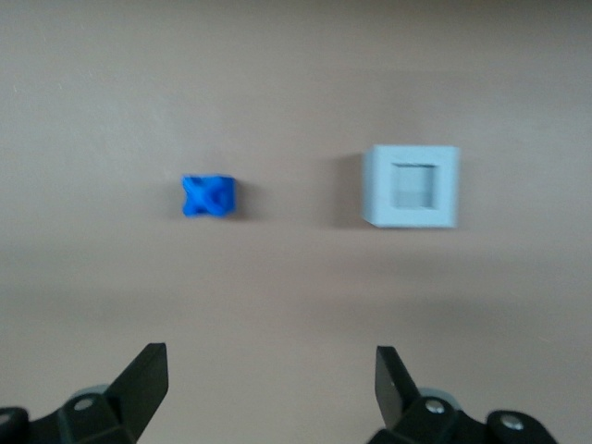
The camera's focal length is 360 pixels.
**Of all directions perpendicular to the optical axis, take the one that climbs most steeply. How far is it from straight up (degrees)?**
84°

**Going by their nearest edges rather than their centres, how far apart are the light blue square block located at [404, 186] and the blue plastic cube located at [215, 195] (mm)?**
163 mm

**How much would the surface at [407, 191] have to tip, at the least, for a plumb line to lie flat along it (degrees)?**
87°

